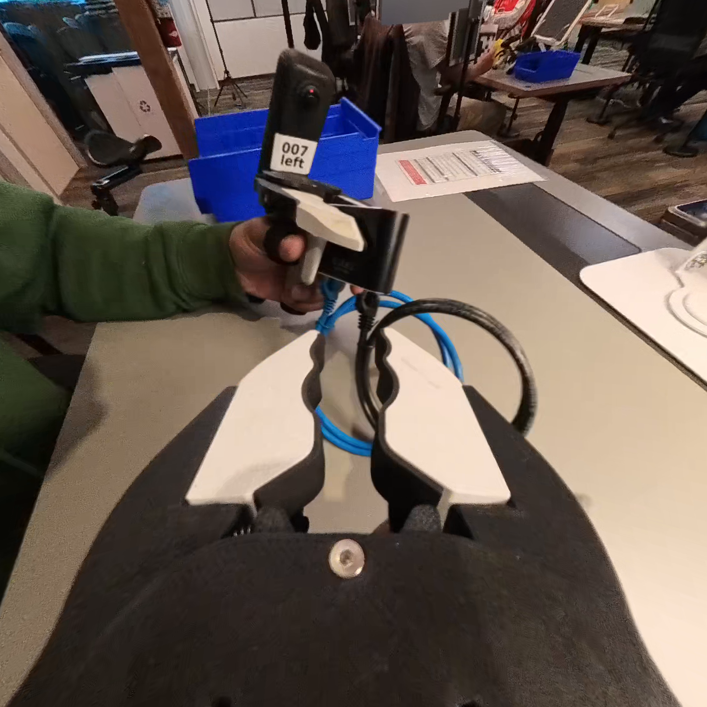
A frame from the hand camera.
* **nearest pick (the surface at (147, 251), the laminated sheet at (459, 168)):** surface at (147, 251)
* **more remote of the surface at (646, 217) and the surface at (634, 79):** surface at (634, 79)
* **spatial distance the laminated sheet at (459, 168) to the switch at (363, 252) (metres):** 0.52
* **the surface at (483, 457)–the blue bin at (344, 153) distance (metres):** 0.50
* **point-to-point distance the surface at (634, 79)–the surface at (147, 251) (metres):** 4.50
